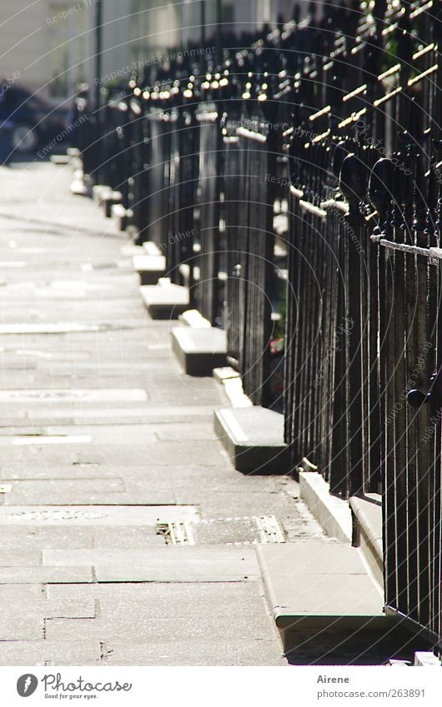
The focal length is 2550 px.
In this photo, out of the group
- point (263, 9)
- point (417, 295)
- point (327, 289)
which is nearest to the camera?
point (417, 295)

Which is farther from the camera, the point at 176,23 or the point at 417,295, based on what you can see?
the point at 176,23

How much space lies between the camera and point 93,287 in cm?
2678

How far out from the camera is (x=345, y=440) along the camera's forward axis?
1117 cm

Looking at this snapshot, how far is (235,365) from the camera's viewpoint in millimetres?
17516

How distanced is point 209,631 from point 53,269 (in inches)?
835

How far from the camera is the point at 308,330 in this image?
12555 millimetres

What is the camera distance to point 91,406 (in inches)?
640

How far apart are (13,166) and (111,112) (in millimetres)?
13548

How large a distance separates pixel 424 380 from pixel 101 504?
15.3 ft

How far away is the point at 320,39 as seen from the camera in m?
15.7

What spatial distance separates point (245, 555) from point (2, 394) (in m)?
6.69

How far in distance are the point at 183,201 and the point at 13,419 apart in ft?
29.5

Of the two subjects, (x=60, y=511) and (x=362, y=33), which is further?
(x=362, y=33)

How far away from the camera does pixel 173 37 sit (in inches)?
2808

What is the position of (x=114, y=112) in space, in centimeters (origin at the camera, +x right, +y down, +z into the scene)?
(-199, -454, 4781)

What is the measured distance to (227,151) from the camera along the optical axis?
707 inches

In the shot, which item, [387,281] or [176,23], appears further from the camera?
[176,23]

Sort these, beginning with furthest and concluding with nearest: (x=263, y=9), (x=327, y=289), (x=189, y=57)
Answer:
1. (x=263, y=9)
2. (x=189, y=57)
3. (x=327, y=289)

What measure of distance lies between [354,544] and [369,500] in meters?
0.19

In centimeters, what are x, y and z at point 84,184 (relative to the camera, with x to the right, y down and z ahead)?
(-267, -332, 4991)

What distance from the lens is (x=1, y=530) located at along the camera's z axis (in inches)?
439

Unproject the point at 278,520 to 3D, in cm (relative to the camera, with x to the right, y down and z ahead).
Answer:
(27, 77, 1170)
